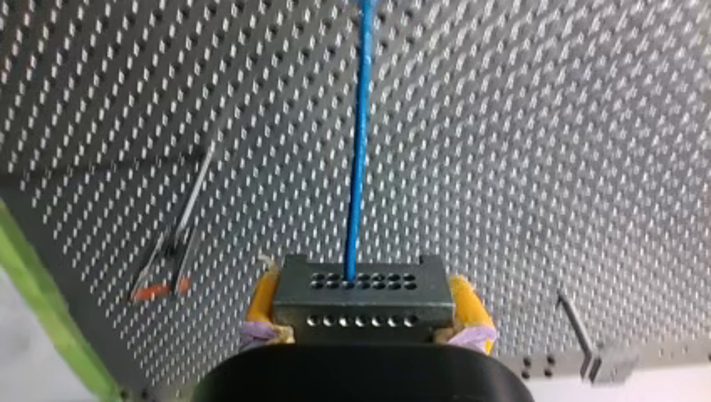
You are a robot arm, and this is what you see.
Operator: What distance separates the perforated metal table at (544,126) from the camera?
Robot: 428 millimetres
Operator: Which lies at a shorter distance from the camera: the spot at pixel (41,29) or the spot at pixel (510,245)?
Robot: the spot at pixel (41,29)
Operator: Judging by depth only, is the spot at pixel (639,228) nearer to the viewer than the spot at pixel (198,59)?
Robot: nope
